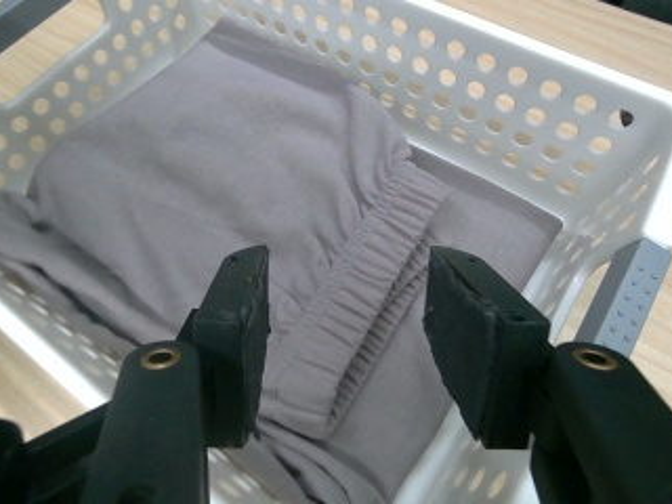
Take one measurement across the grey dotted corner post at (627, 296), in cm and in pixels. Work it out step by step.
True span ~ 1.7 cm
Opposite edges: (600, 283), (649, 307)
Span in pixels = sqrt((649 - 600)**2 + (307 - 283)**2) = 55 px
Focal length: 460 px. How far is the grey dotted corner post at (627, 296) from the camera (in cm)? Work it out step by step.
Distance from the camera = focal length * true span / span in pixels = 460 * 1.7 / 55 = 14.2 cm
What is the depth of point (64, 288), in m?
0.215
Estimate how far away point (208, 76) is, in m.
0.278
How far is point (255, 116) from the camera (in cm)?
25.6
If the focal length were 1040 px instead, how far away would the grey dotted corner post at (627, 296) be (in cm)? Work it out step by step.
Distance from the camera = focal length * true span / span in pixels = 1040 * 1.7 / 55 = 32.1 cm
